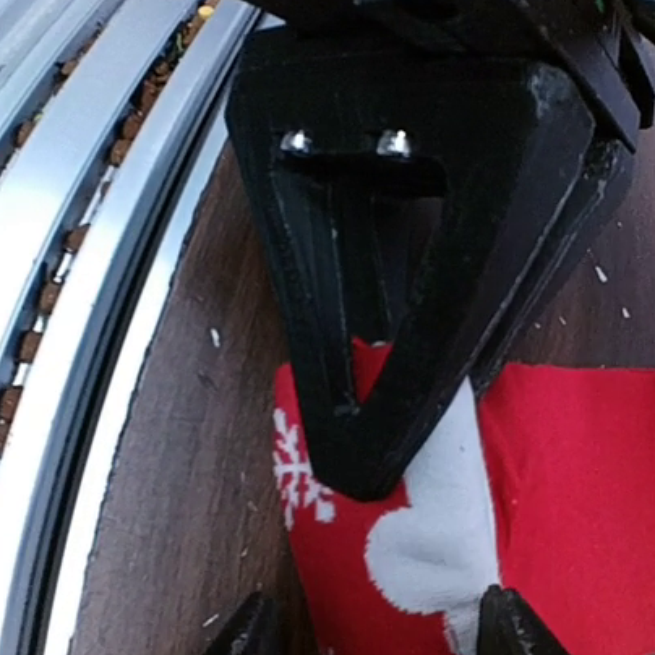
1. In a 1x2 grid whose cells are indexed by increasing x, which cell contains the red fabric at pixel <642, 483>, column 1 or column 0?
Column 1.
2. To separate the white strip at pixel <7, 227> from the gripper, is it good advice to move the white strip at pixel <7, 227> toward the camera image's left?
Yes.
3. If the camera had to dodge the red fabric at pixel <642, 483>, which way should it dodge, left or right?
Left.
4. Which way, left or right, is the correct direction to pan the camera to centre the white strip at pixel <7, 227>?
Left.
